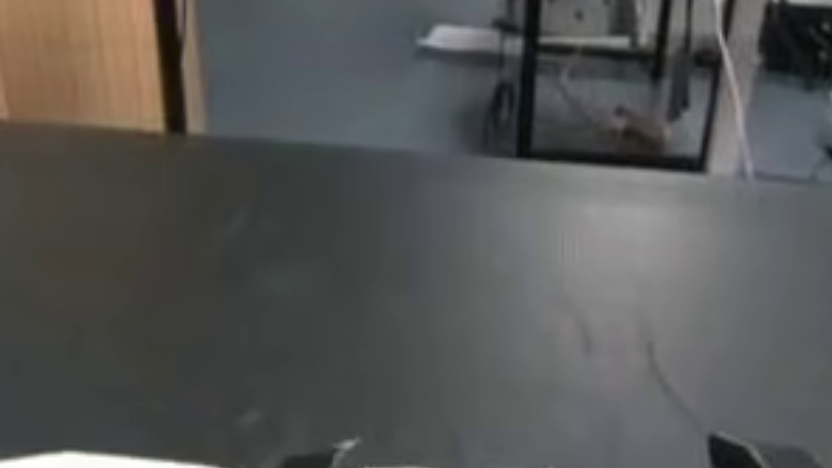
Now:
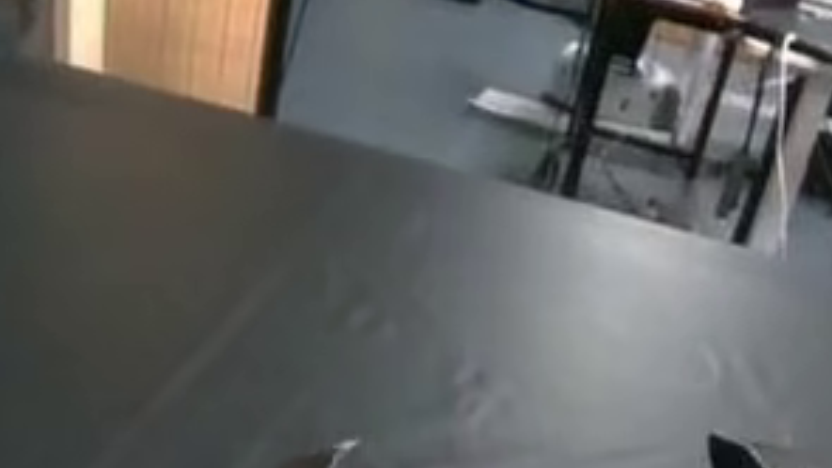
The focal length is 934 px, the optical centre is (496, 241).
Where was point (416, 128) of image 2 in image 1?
[367, 81]
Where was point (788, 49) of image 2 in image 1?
out of view
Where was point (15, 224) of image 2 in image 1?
out of view
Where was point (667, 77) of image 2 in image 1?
out of view
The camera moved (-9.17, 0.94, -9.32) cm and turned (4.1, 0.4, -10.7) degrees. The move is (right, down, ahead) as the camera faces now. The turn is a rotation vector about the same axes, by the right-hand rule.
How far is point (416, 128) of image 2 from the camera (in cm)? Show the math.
Same point in image 1: (367, 81)
Lens distortion: small
Corrected for the turn = (367, 81) rotated by (-4.1, -0.4, 10.7) degrees = (387, 127)
Disparity in x = 387 - 416 = -29 px
Pixels from centre = 387 - 496 = -109 px
Depth = (focal length * move right - pixels from centre * move ahead) / disparity = (934 * (-9.17) - (-109) * (-9.32)) / (-29) = (-8564.78 - 1015.88) / (-29) = -9580.66 / (-29) = 330.4 cm
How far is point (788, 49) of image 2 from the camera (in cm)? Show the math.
Same point in image 1: out of view, so can't triangulate
Depth by eye: about 157.0 cm
